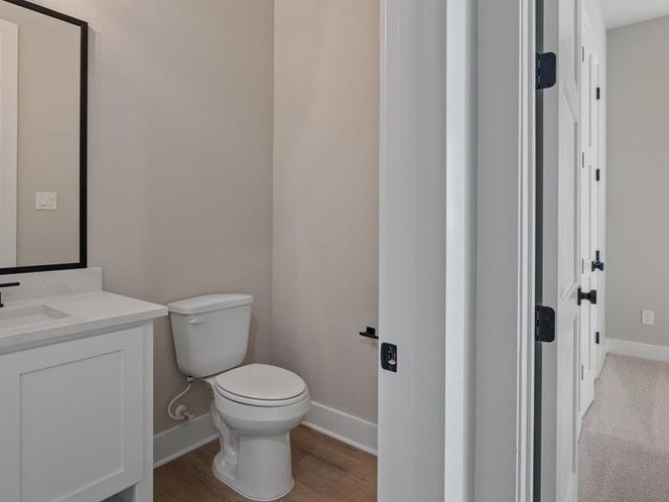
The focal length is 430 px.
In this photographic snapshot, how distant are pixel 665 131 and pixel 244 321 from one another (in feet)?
11.6

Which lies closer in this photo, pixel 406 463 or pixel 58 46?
pixel 406 463

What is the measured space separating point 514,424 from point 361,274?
1.36 m

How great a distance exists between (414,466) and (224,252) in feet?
5.56

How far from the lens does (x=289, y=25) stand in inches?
94.1

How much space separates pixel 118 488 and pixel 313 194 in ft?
5.01

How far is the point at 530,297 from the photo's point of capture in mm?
875

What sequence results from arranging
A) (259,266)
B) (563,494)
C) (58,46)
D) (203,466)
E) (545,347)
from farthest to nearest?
(259,266) > (203,466) > (58,46) > (563,494) > (545,347)

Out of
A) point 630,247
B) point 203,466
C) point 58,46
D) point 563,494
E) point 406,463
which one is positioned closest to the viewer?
point 406,463

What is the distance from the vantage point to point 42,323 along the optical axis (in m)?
1.28

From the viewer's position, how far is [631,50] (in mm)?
3440

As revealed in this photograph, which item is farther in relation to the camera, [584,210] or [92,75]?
[584,210]

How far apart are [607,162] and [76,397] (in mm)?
4023

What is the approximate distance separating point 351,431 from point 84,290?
1.42 meters

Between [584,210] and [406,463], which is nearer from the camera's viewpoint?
[406,463]

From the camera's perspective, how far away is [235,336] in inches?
83.4

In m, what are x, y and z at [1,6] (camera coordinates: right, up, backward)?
(-1.16, 0.85, -1.47)

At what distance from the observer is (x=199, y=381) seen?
2150 mm

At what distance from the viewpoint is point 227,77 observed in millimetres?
2225

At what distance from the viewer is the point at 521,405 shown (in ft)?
2.75

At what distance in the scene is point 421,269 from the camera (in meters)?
0.75

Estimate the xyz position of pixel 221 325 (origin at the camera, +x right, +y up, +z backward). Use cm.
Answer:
(-54, -35, -205)

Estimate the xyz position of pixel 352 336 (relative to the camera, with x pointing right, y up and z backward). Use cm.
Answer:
(9, -43, -221)
